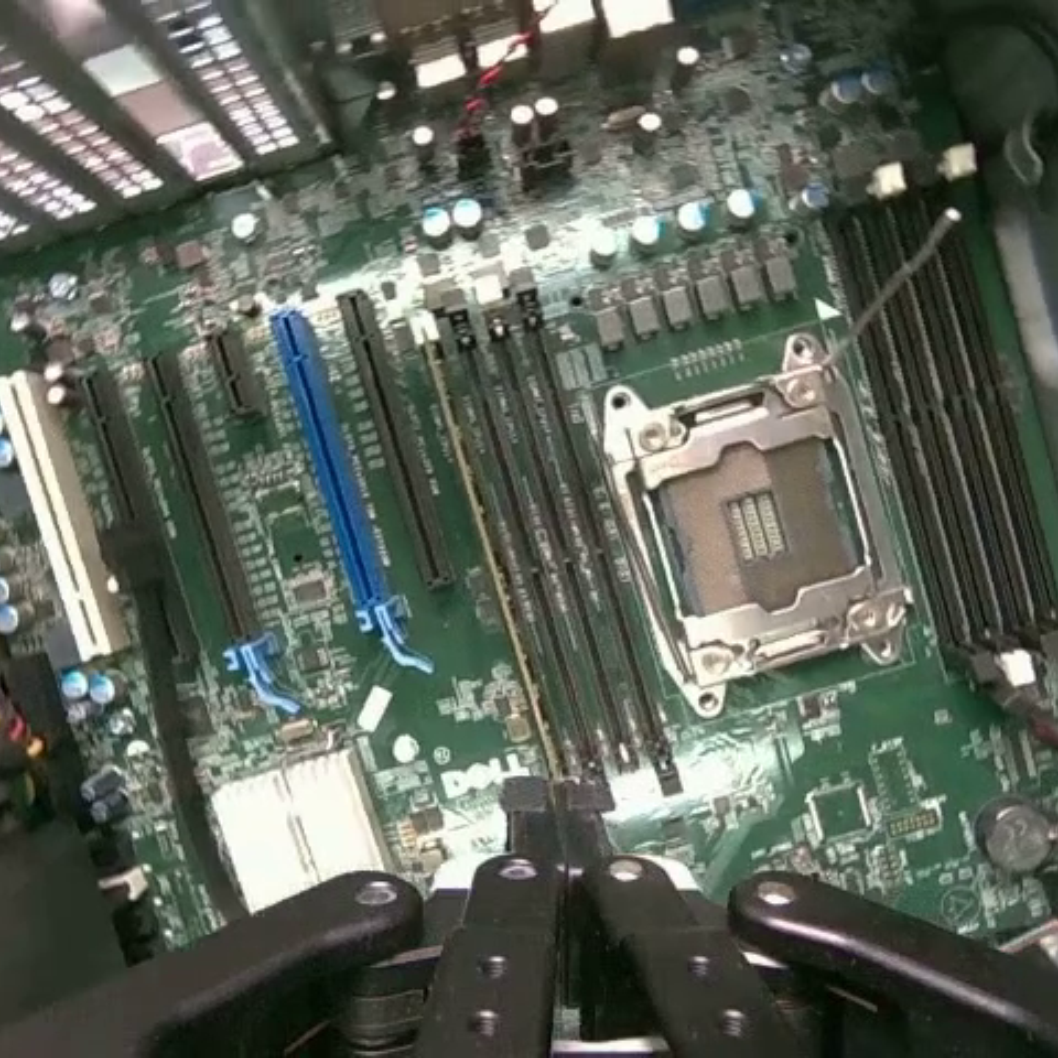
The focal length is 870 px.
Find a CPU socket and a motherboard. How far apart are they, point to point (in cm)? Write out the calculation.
CPU socket: pixel (748, 497), depth ≈ 26.0 cm
Motherboard: pixel (527, 463), depth ≈ 26.2 cm
Difference across the image ≈ 6.7 cm
Depth difference = 26.2 − 26.0 = 0.2 cm
Straight-line distance = √(difference across the image² + depth difference²) = √(6.7² + 0.2²) = 6.7 cm
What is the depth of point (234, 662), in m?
0.252
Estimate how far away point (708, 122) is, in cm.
25.7
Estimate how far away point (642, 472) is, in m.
0.257
